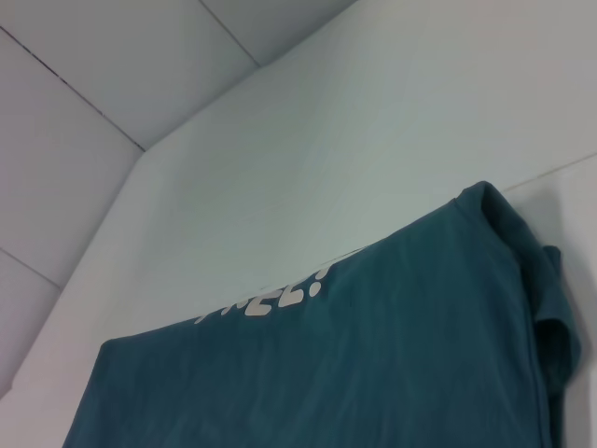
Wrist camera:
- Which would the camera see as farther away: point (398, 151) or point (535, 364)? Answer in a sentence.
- In this photo, of point (398, 151) and point (535, 364), the more distant one is point (398, 151).
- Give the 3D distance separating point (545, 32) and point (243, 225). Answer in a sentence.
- Between point (545, 32) and point (243, 225), the distance is 0.383m.
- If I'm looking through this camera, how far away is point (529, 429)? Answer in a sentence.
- The distance between the camera and point (529, 429) comes out to 0.290m.
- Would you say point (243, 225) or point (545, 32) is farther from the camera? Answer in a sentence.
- In this photo, of point (243, 225) and point (545, 32), the more distant one is point (243, 225).
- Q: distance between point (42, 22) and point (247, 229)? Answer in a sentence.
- The real-world distance between point (42, 22) and point (247, 229) is approximately 0.716m.
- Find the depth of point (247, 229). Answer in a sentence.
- The distance from the camera to point (247, 229) is 0.678m.
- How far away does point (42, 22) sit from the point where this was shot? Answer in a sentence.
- Relative to the camera, point (42, 22) sits at a depth of 1.092m.
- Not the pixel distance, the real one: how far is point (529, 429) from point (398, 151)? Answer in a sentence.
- The estimated distance from point (398, 151) to point (529, 429) is 0.318m.
